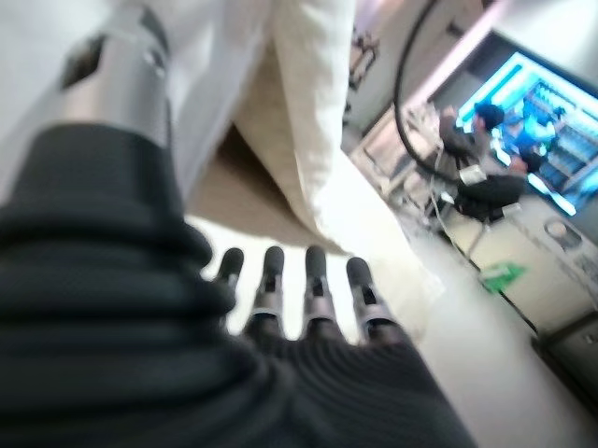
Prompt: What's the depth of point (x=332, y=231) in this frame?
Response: I'd estimate 50.8 cm.

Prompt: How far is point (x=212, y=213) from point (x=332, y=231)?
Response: I get 24.5 cm.

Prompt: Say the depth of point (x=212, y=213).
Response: It's roughly 33.3 cm from the lens.

